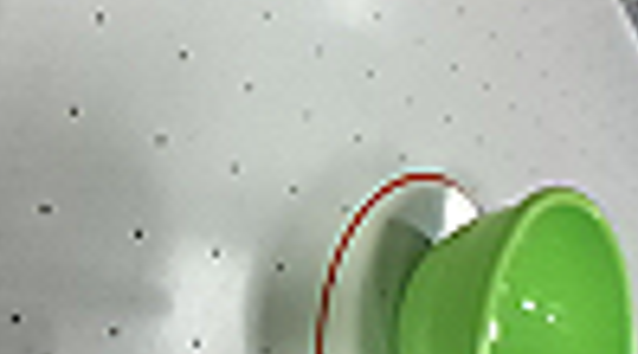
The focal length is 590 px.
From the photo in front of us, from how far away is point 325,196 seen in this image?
20.5 centimetres

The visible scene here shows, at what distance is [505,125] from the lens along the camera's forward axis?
0.952ft

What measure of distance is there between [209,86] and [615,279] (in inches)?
7.07

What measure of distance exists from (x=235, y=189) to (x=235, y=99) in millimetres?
28

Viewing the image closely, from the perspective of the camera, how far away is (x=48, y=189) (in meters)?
0.14

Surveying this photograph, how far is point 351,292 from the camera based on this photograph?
8.35 inches

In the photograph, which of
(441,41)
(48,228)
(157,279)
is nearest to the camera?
(48,228)

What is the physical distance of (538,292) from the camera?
260 millimetres

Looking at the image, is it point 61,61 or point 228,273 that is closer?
point 61,61

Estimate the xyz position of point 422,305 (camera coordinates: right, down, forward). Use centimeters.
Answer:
(3.4, 4.3, 20.1)

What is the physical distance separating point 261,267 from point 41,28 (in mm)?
94

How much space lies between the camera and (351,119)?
0.21 m

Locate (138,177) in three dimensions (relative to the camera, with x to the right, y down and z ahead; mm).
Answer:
(-49, 0, 156)

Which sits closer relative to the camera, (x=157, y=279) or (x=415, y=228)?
(x=157, y=279)

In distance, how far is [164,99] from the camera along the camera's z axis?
0.16 meters

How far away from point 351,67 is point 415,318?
92 mm

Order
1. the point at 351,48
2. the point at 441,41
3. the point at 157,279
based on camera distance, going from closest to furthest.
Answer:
the point at 157,279 < the point at 351,48 < the point at 441,41

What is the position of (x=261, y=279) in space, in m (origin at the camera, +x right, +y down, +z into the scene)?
(-0.018, 0.032, 0.184)

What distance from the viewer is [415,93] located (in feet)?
0.80

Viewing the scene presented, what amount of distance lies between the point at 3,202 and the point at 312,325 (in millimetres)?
107

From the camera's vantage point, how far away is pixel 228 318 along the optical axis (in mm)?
175

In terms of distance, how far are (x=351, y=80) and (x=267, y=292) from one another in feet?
0.27

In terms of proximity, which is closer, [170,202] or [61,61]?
[61,61]
